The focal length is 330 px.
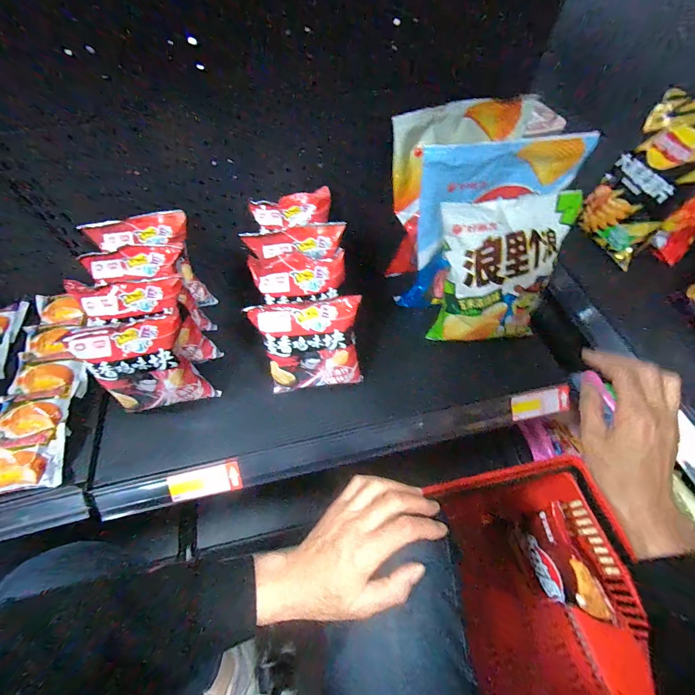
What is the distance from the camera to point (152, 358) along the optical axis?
37.9 centimetres

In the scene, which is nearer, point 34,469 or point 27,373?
point 34,469

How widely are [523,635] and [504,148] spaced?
2.813ft

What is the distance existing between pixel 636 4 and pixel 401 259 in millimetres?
710

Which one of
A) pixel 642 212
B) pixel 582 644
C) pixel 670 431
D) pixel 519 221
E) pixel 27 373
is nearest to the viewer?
pixel 670 431

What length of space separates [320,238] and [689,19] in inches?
32.32

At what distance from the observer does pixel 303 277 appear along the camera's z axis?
0.418m

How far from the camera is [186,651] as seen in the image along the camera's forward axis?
0.588m

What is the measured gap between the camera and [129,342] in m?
0.370

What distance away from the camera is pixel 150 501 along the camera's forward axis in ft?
1.439

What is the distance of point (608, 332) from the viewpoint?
1.744ft

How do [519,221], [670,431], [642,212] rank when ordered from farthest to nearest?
1. [642,212]
2. [519,221]
3. [670,431]

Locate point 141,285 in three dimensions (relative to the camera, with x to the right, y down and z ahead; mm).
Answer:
(-255, -77, 404)

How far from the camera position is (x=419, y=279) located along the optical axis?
19.59 inches

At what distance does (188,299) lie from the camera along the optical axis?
490 millimetres

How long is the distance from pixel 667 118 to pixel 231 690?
1122 mm

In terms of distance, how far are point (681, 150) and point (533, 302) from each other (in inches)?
12.67

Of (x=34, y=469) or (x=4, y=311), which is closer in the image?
(x=34, y=469)

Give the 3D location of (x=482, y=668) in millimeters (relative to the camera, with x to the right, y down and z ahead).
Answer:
(262, 622, 630)

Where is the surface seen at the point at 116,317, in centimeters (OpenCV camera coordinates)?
(-29.0, -3.8, 40.9)

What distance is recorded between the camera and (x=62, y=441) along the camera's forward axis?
1.397 ft

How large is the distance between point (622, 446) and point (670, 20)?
0.867m
